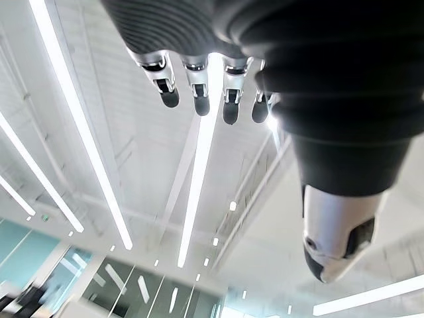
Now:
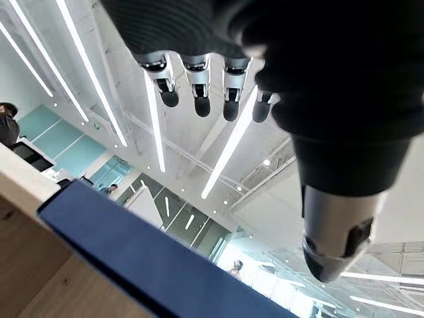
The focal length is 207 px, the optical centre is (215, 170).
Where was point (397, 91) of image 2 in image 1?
on the gripper
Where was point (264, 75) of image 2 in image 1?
on the gripper
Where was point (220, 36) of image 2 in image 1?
on the gripper
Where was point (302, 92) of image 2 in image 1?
on the gripper
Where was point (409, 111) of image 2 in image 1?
on the gripper
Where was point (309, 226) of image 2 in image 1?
on the gripper
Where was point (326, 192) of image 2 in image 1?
on the gripper
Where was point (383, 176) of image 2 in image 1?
on the gripper
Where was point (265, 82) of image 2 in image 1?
on the gripper
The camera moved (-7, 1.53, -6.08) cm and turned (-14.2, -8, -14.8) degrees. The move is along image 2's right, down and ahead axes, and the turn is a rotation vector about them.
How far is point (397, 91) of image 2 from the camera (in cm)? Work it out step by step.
In image 1: it moves with the camera, so can't triangulate
Depth: about 4.3 cm
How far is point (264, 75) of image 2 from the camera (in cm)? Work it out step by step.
In image 1: it moves with the camera, so can't triangulate
Depth: about 5.7 cm
